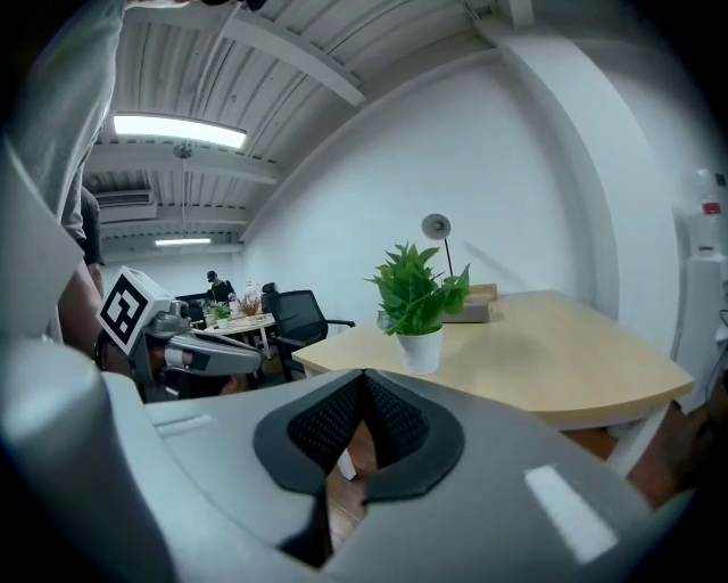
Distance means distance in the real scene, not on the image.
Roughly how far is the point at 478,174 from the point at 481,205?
206 millimetres

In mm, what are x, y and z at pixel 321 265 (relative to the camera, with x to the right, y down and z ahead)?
(-498, -259, 1912)

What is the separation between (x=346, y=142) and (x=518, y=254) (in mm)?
1795

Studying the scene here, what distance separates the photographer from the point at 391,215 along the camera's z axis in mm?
1281

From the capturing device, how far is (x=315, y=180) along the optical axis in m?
1.792

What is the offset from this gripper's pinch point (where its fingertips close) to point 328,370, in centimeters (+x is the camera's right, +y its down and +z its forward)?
(-9.2, 16.7, 32.4)

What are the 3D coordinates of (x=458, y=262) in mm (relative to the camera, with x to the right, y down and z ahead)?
(607, -169, 1026)

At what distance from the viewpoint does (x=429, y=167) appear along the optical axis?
1.030m

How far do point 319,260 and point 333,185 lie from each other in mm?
836

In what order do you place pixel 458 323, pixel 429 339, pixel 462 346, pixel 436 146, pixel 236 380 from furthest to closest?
pixel 436 146, pixel 458 323, pixel 462 346, pixel 429 339, pixel 236 380

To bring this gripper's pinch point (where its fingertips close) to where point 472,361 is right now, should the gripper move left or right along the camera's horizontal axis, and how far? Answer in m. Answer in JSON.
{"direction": "right", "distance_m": 0.243}

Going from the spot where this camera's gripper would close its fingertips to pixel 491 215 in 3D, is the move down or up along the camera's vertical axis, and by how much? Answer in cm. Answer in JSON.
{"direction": "up", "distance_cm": 49.1}

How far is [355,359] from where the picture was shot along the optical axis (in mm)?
465

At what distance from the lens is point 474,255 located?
0.959m

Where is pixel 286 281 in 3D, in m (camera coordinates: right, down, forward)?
(-1.218, -0.105, 2.513)

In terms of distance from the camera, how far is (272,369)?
191.1 cm

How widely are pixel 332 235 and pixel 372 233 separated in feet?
1.674

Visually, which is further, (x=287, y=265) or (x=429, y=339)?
(x=287, y=265)

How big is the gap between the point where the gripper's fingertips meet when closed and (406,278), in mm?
237

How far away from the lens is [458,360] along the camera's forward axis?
347 millimetres

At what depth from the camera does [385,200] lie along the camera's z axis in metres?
1.294

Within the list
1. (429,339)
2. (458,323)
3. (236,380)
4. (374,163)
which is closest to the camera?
(236,380)

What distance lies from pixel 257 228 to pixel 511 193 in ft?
12.790

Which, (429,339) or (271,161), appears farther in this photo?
(271,161)

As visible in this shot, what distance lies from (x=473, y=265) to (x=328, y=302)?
4.853 feet

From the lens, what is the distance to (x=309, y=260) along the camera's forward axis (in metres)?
2.032
